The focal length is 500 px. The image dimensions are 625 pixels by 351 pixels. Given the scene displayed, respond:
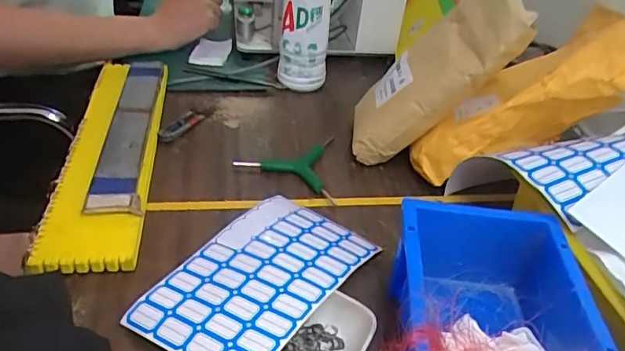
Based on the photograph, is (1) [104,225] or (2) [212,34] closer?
(1) [104,225]

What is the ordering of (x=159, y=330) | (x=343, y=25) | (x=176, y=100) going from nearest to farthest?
(x=159, y=330), (x=176, y=100), (x=343, y=25)

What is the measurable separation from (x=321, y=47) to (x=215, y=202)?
0.28 meters

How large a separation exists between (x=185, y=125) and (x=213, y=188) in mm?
120

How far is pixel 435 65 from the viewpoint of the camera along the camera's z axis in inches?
19.89

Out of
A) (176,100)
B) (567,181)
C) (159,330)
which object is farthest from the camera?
(176,100)

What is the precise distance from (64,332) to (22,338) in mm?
23

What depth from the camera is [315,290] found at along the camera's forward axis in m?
0.38

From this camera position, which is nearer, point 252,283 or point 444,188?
point 252,283

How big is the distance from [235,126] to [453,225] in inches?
12.28

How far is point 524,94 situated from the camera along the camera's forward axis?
1.565 ft

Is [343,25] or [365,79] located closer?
[365,79]

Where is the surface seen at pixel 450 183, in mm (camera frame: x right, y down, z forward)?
(141, 8, 515)

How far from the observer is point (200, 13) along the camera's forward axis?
78.1 centimetres

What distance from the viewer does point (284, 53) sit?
670mm

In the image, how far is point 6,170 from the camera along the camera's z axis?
75.2 centimetres

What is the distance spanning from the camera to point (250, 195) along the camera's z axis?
503mm

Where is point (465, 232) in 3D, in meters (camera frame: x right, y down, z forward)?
(0.123, 0.046, 0.403)

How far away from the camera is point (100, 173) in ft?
1.54

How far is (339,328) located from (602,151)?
10.51 inches

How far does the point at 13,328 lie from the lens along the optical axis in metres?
0.27

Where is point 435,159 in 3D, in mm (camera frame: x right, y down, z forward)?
(127, -16, 516)

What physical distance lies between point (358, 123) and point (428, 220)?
210mm
